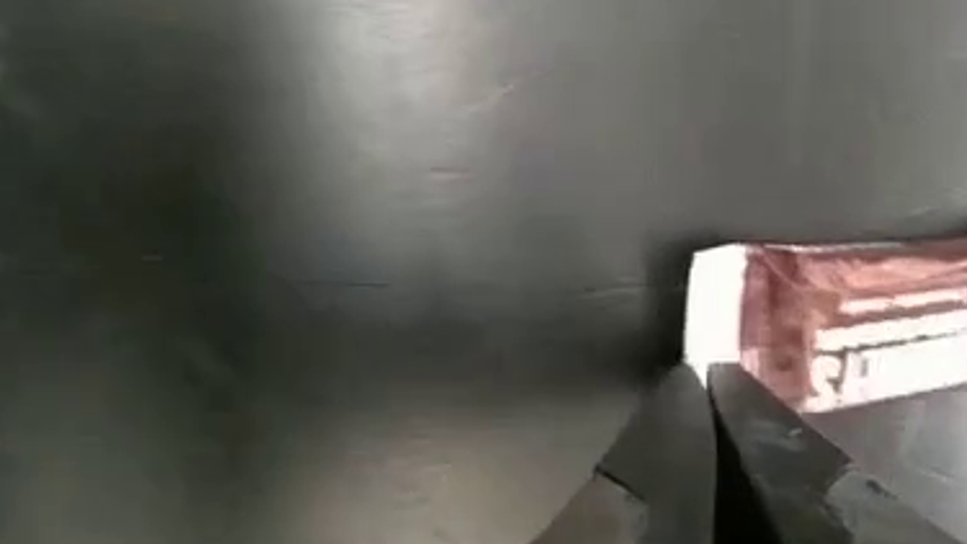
How far should you strafe to line up with the bar near (x=713, y=320)?
Right: 0.4 cm.
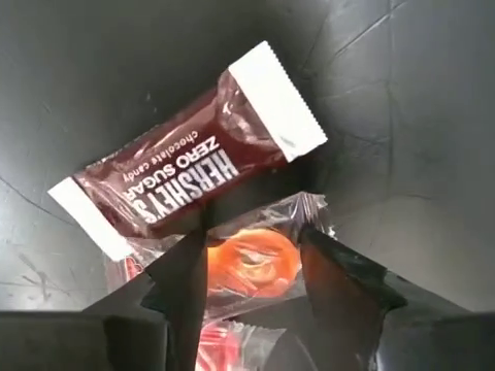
How far should you strafe to line up with the brown mini bar near (x=186, y=186)?
Left: 2.1 cm.
